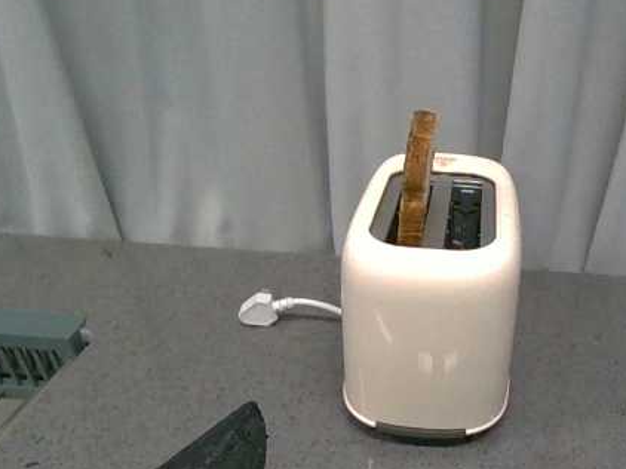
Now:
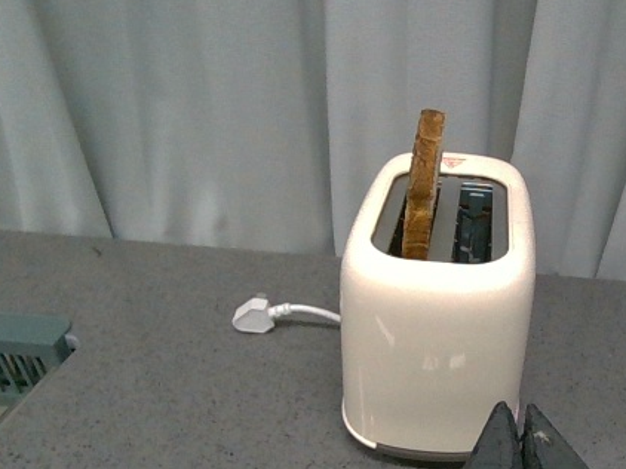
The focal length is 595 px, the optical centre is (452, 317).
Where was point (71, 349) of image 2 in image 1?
[86, 343]
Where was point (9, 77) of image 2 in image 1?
[25, 88]
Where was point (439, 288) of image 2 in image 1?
[432, 273]
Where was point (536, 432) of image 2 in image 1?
on the gripper
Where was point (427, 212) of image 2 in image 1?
[421, 204]
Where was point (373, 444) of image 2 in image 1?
[372, 423]
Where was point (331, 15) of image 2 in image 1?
[329, 26]
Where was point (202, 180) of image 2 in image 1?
[207, 184]
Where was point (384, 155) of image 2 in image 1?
[380, 156]
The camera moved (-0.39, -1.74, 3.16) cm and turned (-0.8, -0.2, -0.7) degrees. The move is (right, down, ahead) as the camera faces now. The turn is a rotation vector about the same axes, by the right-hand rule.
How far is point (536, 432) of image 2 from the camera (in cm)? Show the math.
Match in image 1: it moves with the camera, so can't triangulate
Depth ≈ 8.9 cm
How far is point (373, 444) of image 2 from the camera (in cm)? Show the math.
Match in image 1: (372, 423)
Lens distortion: small
Corrected for the turn = (372, 423) rotated by (0.8, 0.2, 0.7) degrees = (373, 413)
Disparity in y = 413 − 444 = -31 px
Pixels from centre = 413 − 317 = 96 px
Depth = (focal length × move down − pixels from centre × move ahead) ÷ disparity = (595 × (-1.74) − 96 × 3.16) ÷ (-31) = (-1035.3 − 303.36) ÷ (-31) = -1338.66 ÷ (-31) = 43.2 cm
